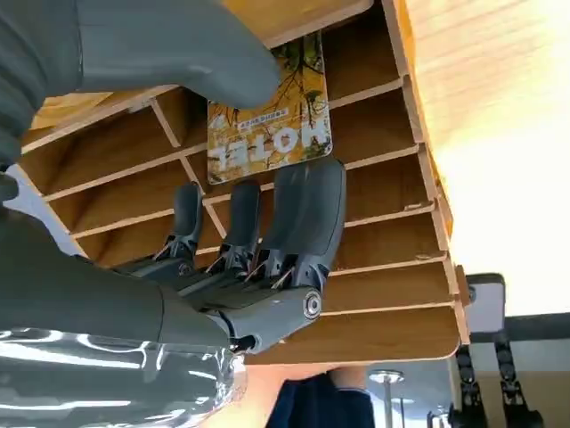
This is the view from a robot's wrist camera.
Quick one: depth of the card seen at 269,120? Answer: From the viewpoint of this photo, the card seen at 269,120 is 6.0 inches away.
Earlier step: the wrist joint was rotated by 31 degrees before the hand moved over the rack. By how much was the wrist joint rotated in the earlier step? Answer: The wrist joint was rotated by 31 degrees.
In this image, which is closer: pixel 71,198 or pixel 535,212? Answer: Comparing pixel 71,198 and pixel 535,212, the smaller distance from the camera belongs to pixel 71,198.
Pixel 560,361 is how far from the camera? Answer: The distance between the camera and pixel 560,361 comes out to 106.2 inches.
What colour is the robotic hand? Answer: Dark grey
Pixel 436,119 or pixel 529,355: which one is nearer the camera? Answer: Of pixel 529,355 and pixel 436,119, the one nearer the lens is pixel 436,119.
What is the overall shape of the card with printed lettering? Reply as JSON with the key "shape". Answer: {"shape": "rectangle"}
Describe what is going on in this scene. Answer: A dark robotic hand with jointed fingers is reaching over a wooden rack divided into many slots. A printed card rests in the rack near the fingers. A light wooden surface and part of another robot-like gripper are visible to the right.
